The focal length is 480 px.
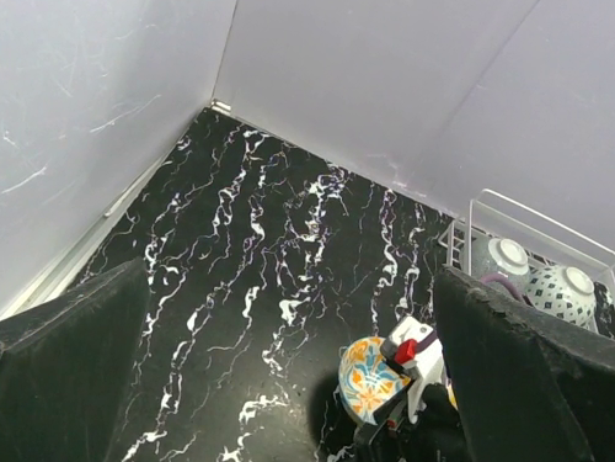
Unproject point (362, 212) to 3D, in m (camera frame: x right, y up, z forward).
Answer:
(0.094, 0.032, 0.833)

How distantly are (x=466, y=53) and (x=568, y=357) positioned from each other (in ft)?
2.479

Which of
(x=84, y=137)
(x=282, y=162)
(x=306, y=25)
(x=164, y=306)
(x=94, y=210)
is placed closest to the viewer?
(x=84, y=137)

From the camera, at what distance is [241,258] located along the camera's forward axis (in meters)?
0.676

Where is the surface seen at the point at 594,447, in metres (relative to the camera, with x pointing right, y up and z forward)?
(0.044, -0.033, 0.075)

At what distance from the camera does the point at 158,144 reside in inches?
29.16

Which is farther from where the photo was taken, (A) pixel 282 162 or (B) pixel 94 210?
(A) pixel 282 162

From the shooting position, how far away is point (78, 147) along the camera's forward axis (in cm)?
52.3

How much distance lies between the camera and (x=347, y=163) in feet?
2.959

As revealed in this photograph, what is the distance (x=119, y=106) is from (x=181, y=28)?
0.463 ft

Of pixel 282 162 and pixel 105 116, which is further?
pixel 282 162

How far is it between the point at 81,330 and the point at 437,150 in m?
0.829

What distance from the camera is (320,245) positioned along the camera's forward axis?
2.447ft

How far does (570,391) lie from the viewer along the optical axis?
0.266ft

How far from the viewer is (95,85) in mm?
493

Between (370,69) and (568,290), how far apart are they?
46.4 centimetres

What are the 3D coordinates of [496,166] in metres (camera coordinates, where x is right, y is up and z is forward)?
(0.334, 0.114, 0.857)

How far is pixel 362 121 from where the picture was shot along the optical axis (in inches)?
33.75

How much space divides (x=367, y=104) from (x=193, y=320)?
1.570 feet

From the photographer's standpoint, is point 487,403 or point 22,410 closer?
point 22,410

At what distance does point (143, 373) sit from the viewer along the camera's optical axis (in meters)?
0.525

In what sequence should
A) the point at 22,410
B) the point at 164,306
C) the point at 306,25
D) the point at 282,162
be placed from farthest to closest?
the point at 282,162 > the point at 306,25 > the point at 164,306 > the point at 22,410

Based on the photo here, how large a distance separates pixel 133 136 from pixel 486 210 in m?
0.633
